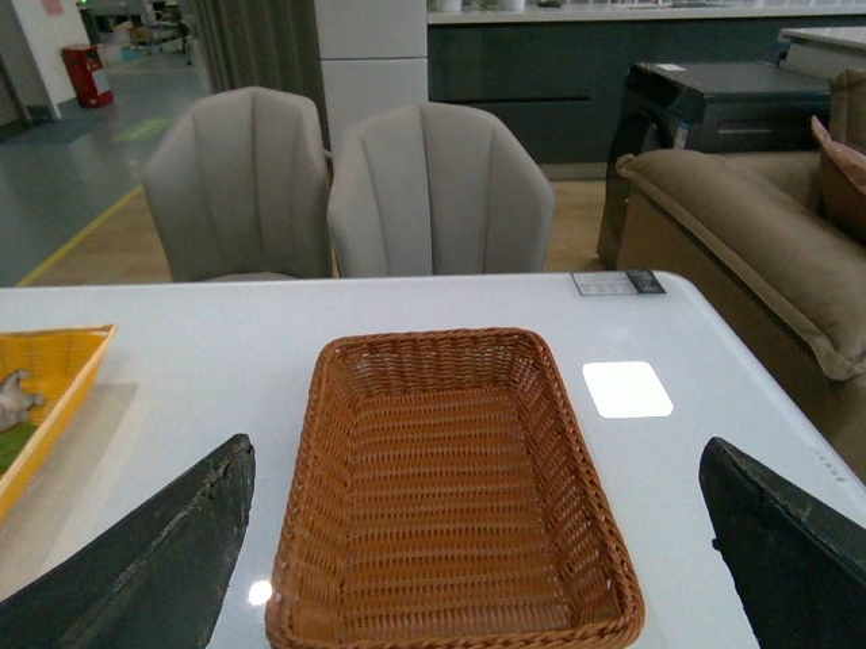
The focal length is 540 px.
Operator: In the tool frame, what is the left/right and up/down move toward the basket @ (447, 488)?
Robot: The gripper should go 0.4 cm right and 30.2 cm down.
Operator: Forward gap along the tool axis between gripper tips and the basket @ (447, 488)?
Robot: Roughly 27.7 cm ahead of the tips.
